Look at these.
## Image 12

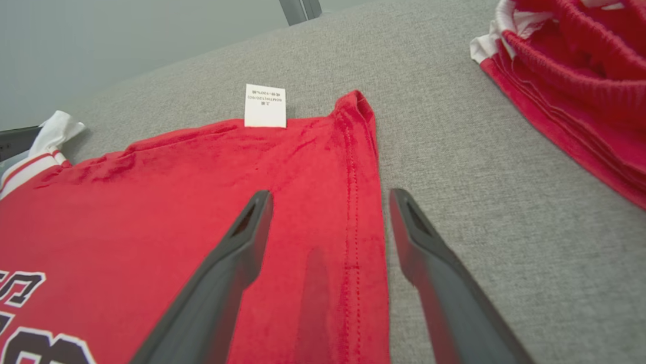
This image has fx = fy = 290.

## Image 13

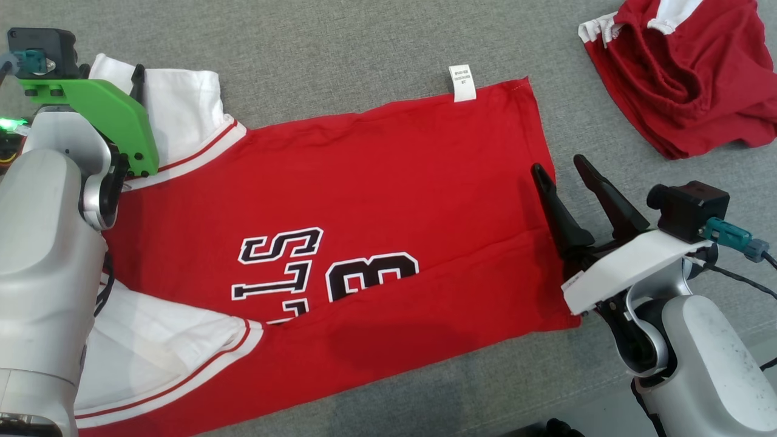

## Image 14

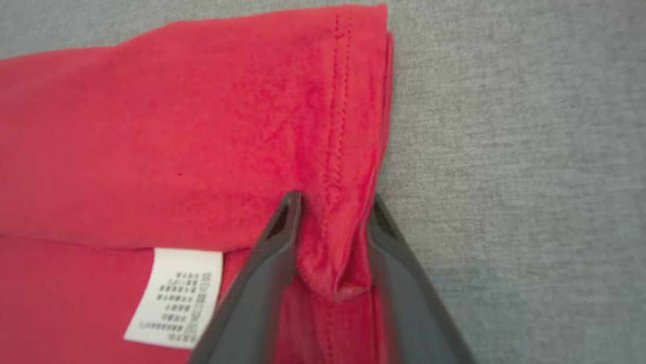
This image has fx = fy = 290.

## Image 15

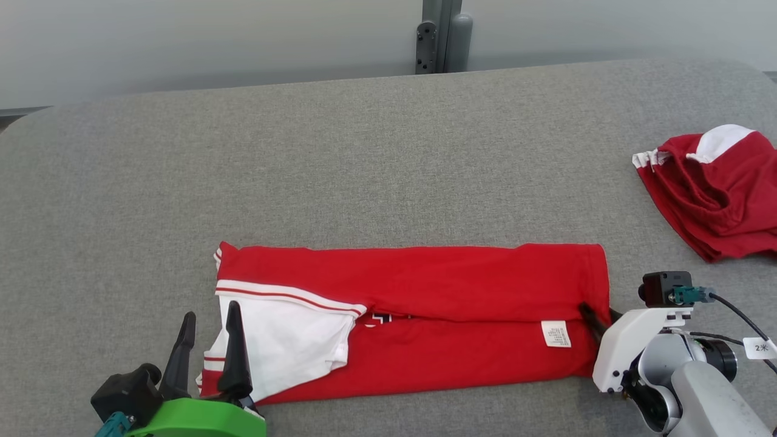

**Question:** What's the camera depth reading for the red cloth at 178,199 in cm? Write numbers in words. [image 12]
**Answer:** Eighteen centimetres.

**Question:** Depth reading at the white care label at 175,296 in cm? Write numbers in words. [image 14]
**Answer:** Nine centimetres.

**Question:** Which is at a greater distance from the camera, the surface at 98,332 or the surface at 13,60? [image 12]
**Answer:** The surface at 13,60.

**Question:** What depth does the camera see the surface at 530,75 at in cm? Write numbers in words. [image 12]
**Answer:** Fifteen centimetres.

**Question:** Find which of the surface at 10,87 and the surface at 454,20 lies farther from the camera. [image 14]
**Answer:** The surface at 10,87.

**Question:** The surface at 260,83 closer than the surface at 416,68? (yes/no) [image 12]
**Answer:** No.

